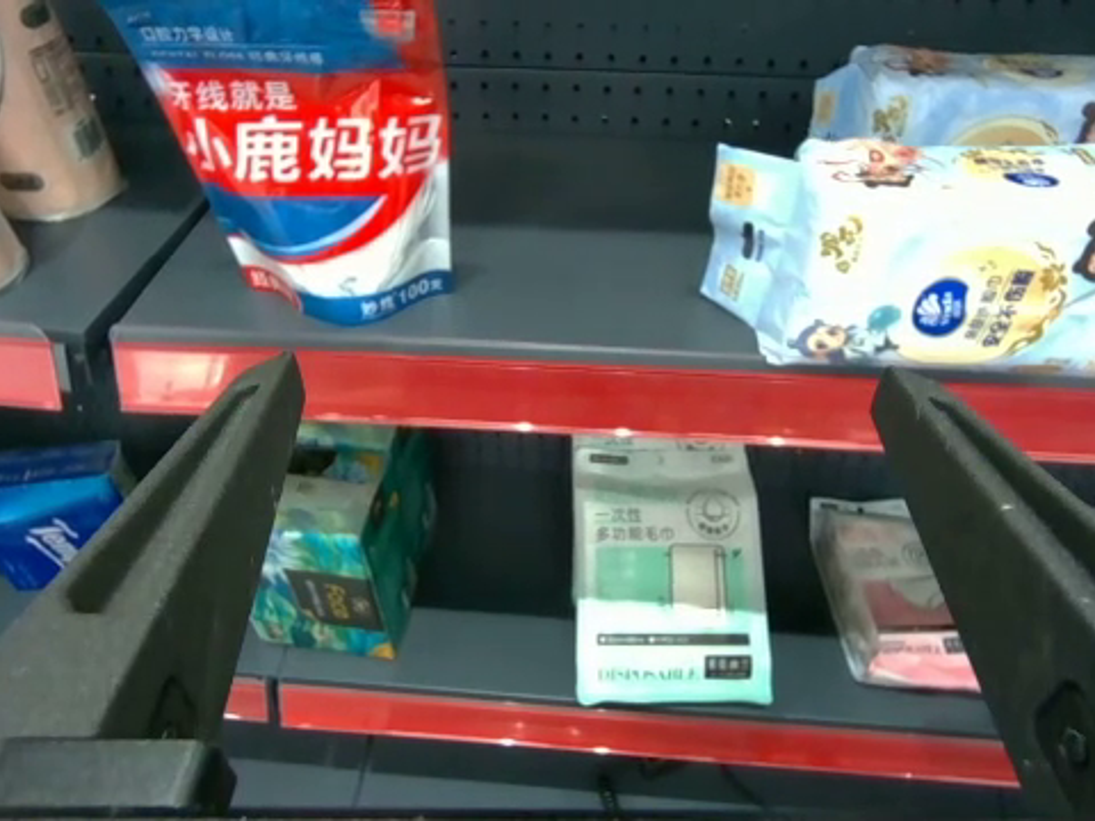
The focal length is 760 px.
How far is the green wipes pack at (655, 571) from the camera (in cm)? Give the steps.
True span ≈ 16.0 cm
Edge pixels: (575, 573), (760, 569)
Span in the image = √((760 - 575)² + (573 - 569)²) = 185 px
Depth = focal length × true span / span in the image = 760 × 16.0 / 185 = 65.7 cm
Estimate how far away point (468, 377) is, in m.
0.391
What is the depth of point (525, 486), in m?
0.806
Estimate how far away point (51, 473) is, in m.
0.642
